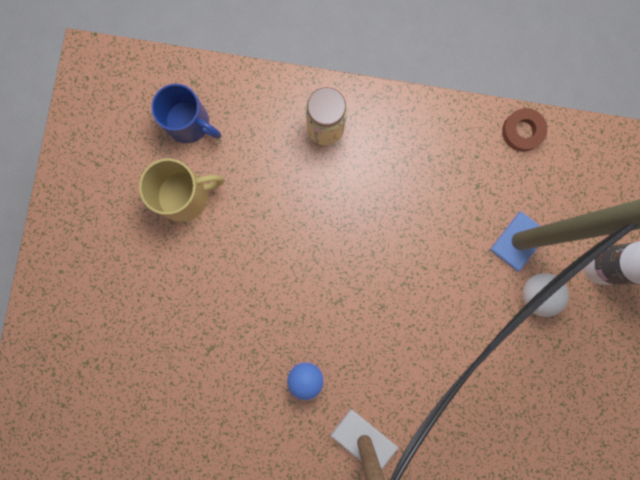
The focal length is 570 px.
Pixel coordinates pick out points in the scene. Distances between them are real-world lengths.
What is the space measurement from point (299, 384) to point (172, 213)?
0.32 meters

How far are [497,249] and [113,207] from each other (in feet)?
2.06

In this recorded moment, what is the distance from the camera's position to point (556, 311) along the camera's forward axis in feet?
2.82

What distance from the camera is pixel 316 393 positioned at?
859mm

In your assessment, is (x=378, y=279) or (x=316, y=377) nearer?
(x=316, y=377)

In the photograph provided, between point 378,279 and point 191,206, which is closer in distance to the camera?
point 191,206

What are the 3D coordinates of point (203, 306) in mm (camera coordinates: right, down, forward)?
(-189, 108, 913)

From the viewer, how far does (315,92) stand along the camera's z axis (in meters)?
0.82

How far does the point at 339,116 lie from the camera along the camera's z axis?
0.82 m

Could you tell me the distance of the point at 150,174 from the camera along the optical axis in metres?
0.85

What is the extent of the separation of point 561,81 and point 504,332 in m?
1.33

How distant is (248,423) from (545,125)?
2.214ft

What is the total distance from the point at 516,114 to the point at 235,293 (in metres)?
0.54

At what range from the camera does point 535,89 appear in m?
1.74

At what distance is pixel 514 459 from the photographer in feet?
2.94

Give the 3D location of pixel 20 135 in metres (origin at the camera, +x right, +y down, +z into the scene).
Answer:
(-0.922, -0.322, 1.730)

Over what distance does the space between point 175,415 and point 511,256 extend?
0.59 meters

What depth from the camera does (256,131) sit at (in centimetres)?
93.7

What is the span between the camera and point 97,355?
907 mm

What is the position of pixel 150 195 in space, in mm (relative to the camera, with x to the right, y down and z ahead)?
(-264, -69, 876)
